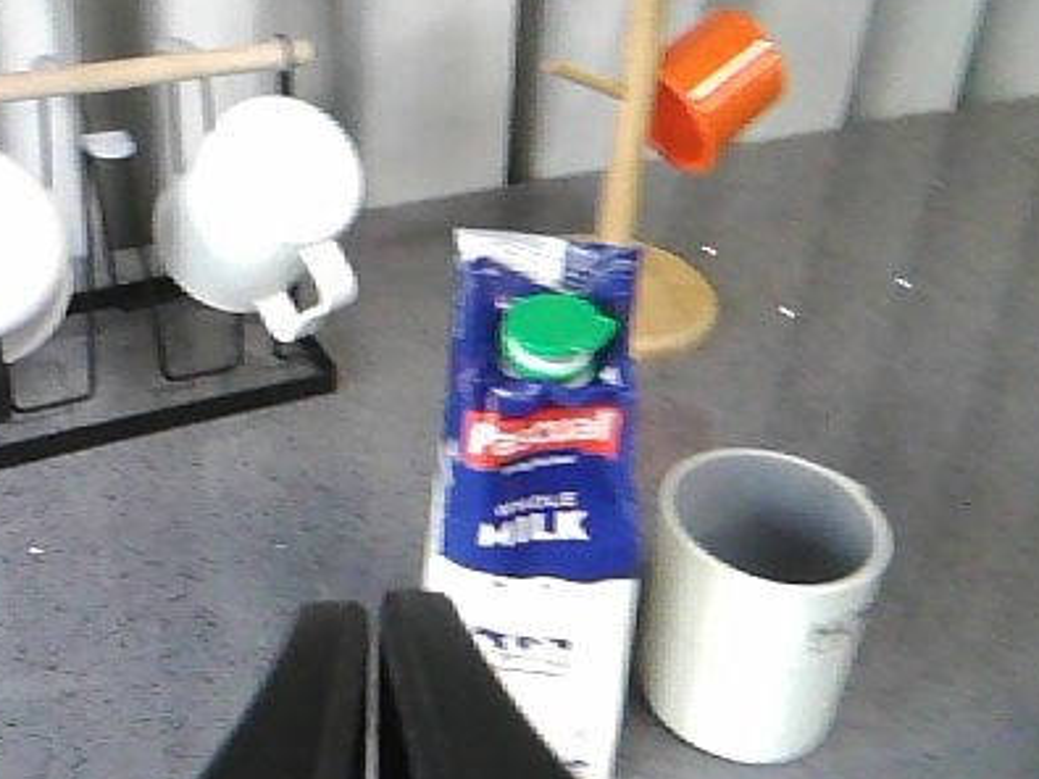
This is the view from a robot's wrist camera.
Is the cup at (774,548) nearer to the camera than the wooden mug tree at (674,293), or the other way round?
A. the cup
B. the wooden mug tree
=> A. the cup
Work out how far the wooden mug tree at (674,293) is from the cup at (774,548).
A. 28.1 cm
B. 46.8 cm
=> A. 28.1 cm
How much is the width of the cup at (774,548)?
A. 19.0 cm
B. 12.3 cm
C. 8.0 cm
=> C. 8.0 cm
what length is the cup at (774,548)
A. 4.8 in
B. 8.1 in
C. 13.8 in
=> A. 4.8 in
